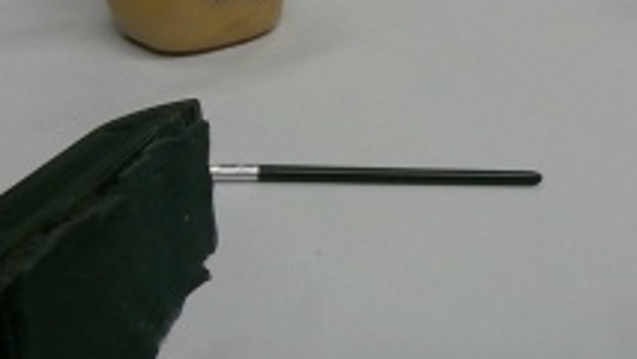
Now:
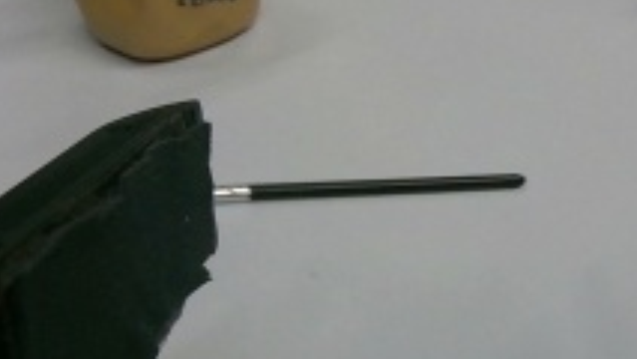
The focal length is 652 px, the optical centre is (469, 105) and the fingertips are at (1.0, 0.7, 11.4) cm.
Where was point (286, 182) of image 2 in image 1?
[297, 165]
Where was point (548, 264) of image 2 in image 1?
[563, 258]
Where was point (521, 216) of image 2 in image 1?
[537, 213]
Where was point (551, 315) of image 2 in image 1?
[564, 308]
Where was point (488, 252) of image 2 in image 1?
[501, 243]
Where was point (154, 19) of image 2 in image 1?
[177, 10]
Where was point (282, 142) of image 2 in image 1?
[296, 131]
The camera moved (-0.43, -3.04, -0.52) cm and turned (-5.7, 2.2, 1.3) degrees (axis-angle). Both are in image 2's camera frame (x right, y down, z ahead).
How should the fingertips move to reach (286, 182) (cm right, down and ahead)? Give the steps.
Same point in image 1: (297, 165)
Lens distortion: small
Corrected for the turn = (297, 165) rotated by (5.7, -2.2, -1.3) degrees = (271, 104)
Parallax in y = 104 - 182 = -78 px
Pixels from centre = 104 - 105 = -1 px
Depth = (focal length · move down - pixels from centre · move ahead) / parallax = (652 · (-3.04) - (-1) · (-0.52)) / (-78) = (-1982.08 - 0.52) / (-78) = -1982.6 / (-78) = 25.4 cm
Right of the camera = (x - centre x) · depth / focal length = (286 - 469) · 25.4 / 652 = -7.1 cm
Down from the camera = (y - centre y) · depth / focal length = (182 - 105) · 25.4 / 652 = 3.0 cm
Offset = (right, down, depth) - fingertips = (-7.1, 3.0, 25.4) - (1.0, 0.7, 11.4) = (-8.1, 2.3, 14.0) cm
Is that point where the fingertips would close? no
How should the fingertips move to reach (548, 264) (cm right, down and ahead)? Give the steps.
Same point in image 1: (563, 258)
Lens distortion: small
Corrected for the turn = (563, 258) rotated by (5.7, -2.2, -1.3) degrees = (539, 189)
Parallax in y = 189 - 264 = -75 px
Pixels from centre = 189 - 105 = 84 px
Depth = (focal length · move down - pixels from centre · move ahead) / parallax = (652 · (-3.04) - 84 · (-0.52)) / (-75) = (-1982.08 - (-43.68)) / (-75) = -1938.4 / (-75) = 25.8 cm
Right of the camera = (x - centre x) · depth / focal length = (548 - 469) · 25.8 / 652 = 3.1 cm
Down from the camera = (y - centre y) · depth / focal length = (264 - 105) · 25.8 / 652 = 6.3 cm
Offset = (right, down, depth) - fingertips = (3.1, 6.3, 25.8) - (1.0, 0.7, 11.4) = (2.1, 5.6, 14.4) cm
Is that point where the fingertips would close? no
